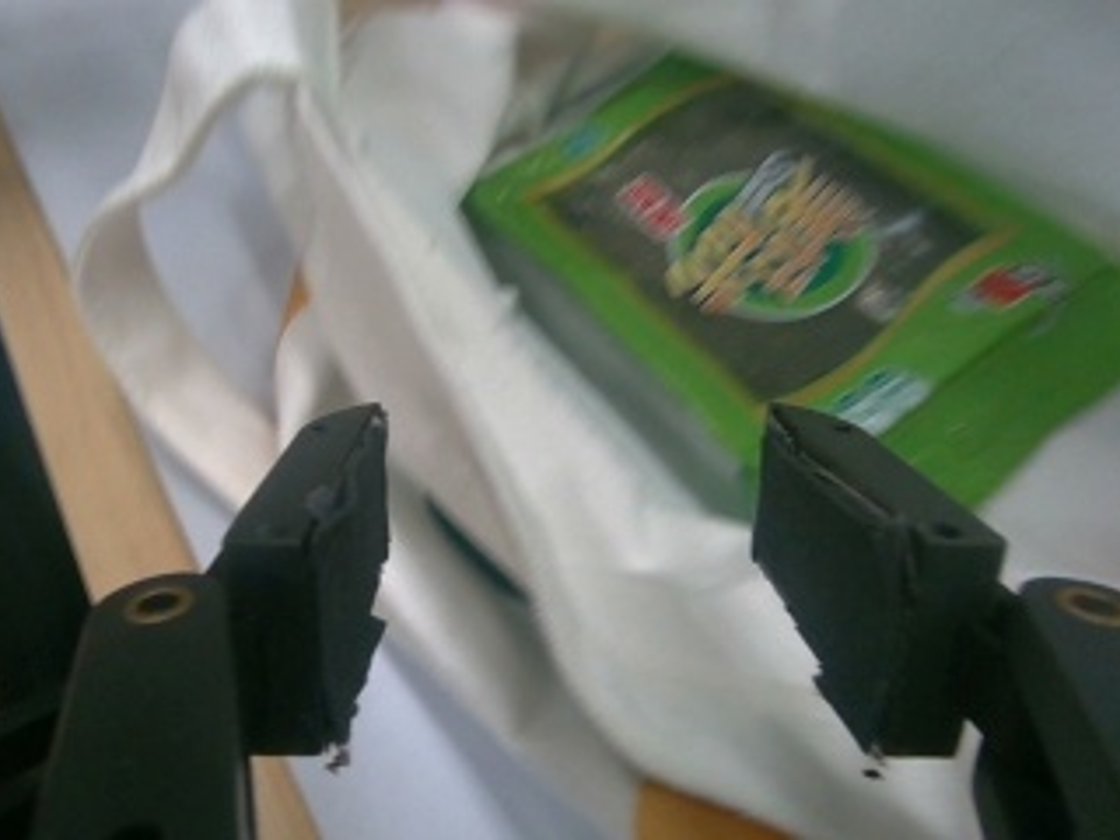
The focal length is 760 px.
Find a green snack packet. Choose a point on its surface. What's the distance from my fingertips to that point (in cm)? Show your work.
Where the fingertips would meet: at (569, 463), depth ≈ 11.2 cm
Green snack packet: at (754, 253), depth ≈ 19.6 cm
Ahead = object depth − fingertip depth = 19.6 − 11.2 = 8.4 cm
Right of the fingertips ≈ 5.4 cm
Down from the fingertips ≈ -4.9 cm
Straight-line distance = √(ahead² + right² + down²) = √(8.4² + 5.4² + (-4.9)²) = 11.1 cm
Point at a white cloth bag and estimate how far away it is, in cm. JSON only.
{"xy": [1058, 92], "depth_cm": 18.0}
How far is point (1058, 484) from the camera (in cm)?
17.2
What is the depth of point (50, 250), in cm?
26.8
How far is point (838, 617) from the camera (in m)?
0.08
